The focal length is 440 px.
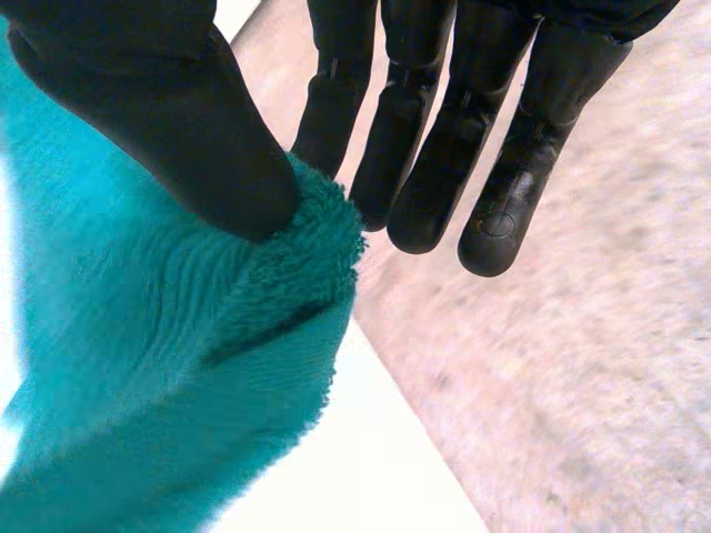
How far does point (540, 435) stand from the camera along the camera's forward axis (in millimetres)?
584

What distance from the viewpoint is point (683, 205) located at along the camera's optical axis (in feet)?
1.709

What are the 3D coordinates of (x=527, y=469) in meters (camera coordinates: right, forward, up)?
(0.238, 0.590, -0.280)

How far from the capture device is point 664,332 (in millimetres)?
522

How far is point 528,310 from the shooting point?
60.2cm

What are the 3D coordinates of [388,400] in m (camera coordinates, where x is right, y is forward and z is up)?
(0.055, 0.658, -0.207)

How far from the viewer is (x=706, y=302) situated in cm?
50.5

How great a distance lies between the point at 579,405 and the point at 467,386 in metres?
0.147

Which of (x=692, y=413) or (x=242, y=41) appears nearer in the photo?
(x=692, y=413)

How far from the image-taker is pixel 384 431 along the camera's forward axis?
2.002 feet

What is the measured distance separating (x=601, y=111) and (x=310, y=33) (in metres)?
0.526

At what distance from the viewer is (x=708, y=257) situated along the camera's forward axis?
50.6cm

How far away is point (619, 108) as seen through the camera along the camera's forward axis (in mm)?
561

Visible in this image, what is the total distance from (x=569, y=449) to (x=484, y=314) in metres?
0.202

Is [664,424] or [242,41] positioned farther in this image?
[242,41]

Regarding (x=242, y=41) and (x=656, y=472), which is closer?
(x=656, y=472)

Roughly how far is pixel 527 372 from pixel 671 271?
8.47 inches

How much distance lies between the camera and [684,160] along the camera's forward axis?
0.523 meters

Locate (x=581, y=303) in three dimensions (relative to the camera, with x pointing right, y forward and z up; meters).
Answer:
(0.301, 0.569, -0.053)

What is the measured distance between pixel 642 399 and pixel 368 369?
36.1 centimetres

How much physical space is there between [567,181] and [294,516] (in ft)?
1.764
